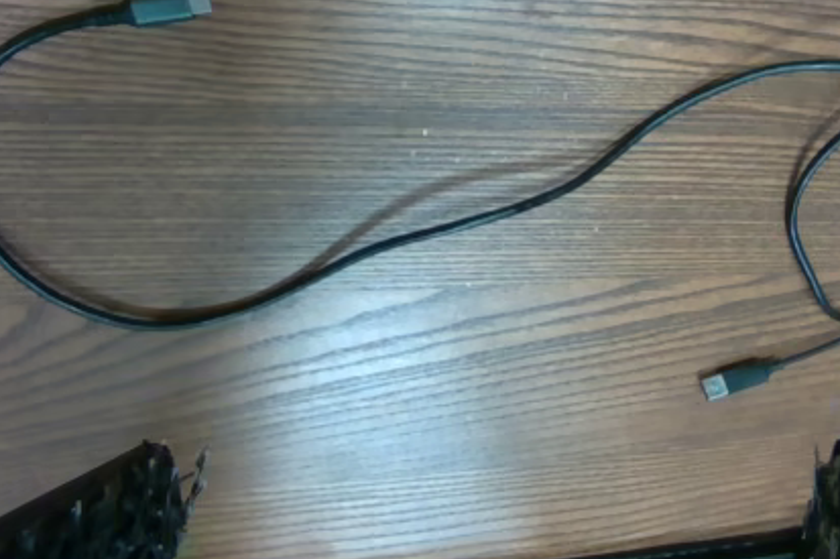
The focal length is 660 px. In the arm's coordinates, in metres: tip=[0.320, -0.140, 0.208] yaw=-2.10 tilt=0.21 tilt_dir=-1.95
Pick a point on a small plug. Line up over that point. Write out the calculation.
Small plug: at (741, 377)
Where the gripper would land: (401, 125)
Offset right in the image ≈ 0.187 m
Offset up in the image ≈ -0.156 m
Image right, in the arm's axes = (cos(yaw), sin(yaw)) = (cos(-2.10), sin(-2.10)) = (-0.505, -0.863)
Image up, in the arm's axes = (-sin(yaw), cos(yaw)) = (0.863, -0.505)
Move = offset right · image right + offset up · image up = 0.187 · (-0.505, -0.863) + (-0.156) · (0.863, -0.505) = (-0.229, -0.083) m
New position = tip + move = (0.320, -0.140) + (-0.229, -0.083) = (0.091, -0.223) m
Distance to move = √((-0.229)² + (-0.083)²) = 0.244 m
Already lined up (within 0.02 m)? 0.244 ≥ 0.02, so no
